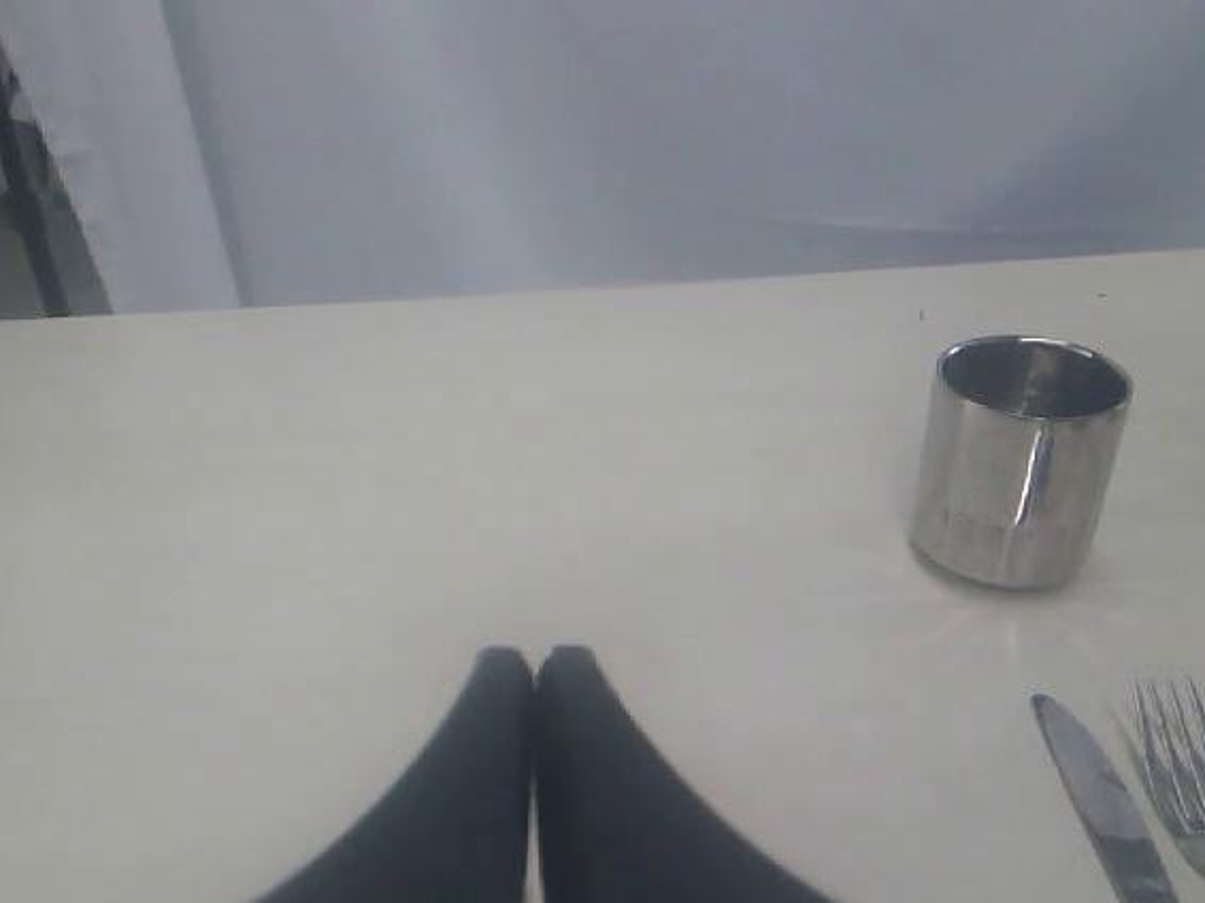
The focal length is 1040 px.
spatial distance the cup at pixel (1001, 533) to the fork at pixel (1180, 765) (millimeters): 96
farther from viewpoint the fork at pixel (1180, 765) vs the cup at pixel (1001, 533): cup
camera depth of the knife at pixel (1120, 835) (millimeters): 313
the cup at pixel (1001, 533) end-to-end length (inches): 4.0
